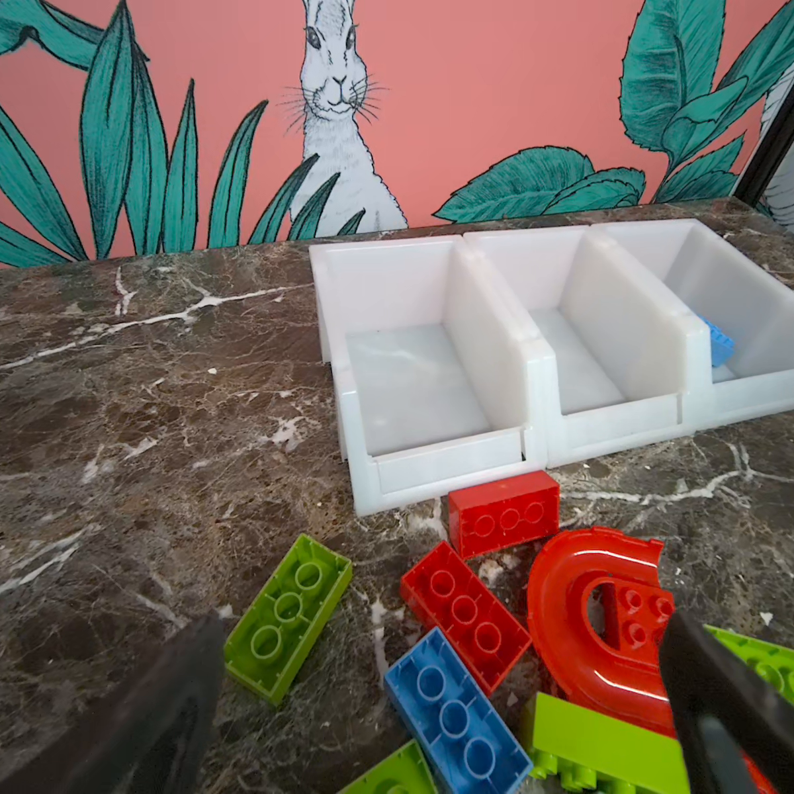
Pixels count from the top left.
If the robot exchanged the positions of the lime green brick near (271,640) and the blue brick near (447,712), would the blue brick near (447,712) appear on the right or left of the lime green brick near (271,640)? left
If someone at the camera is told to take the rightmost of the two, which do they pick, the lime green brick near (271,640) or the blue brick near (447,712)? the blue brick
